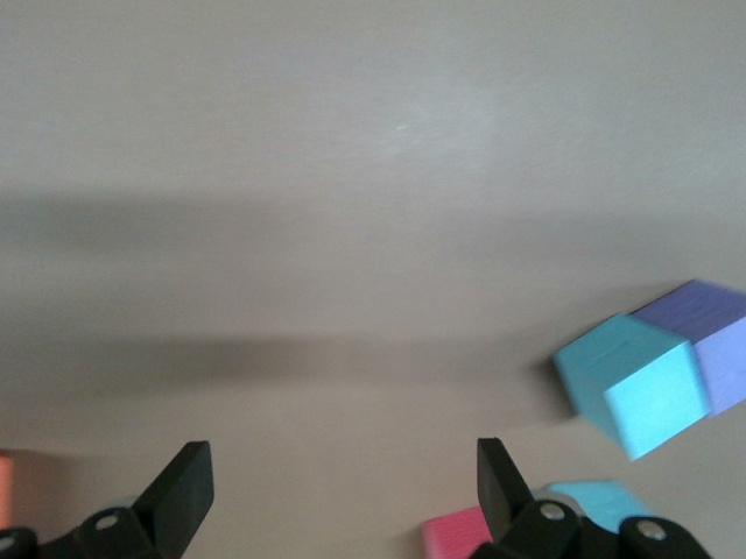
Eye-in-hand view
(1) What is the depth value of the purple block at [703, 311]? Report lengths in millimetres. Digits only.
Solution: 303
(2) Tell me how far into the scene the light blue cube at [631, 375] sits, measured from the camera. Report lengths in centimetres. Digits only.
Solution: 27.6
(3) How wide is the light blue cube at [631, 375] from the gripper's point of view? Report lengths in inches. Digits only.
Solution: 3.3
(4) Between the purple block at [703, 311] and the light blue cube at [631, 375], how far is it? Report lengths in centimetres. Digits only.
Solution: 8.0
